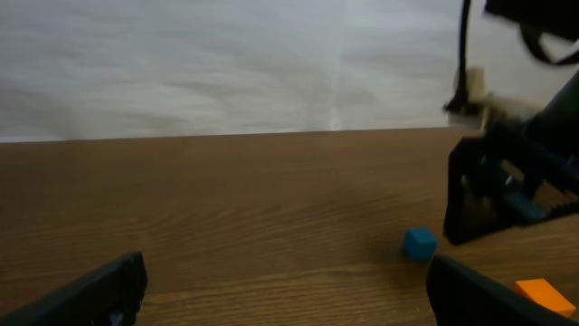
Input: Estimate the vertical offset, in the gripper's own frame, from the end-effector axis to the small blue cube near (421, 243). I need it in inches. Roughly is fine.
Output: In the end effector's frame, the vertical correction needed to align with the small blue cube near (421, 243) is 6 inches down.
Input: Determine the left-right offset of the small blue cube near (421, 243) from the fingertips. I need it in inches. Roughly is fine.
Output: My estimate is 6 inches to the right.
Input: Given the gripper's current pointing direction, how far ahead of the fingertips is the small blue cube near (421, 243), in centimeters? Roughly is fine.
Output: Still 20 centimeters.
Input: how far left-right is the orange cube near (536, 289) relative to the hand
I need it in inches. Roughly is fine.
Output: Roughly 8 inches to the right for the orange cube near (536, 289).
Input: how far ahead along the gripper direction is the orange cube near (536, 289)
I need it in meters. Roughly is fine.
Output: The orange cube near (536, 289) is 0.10 meters ahead.
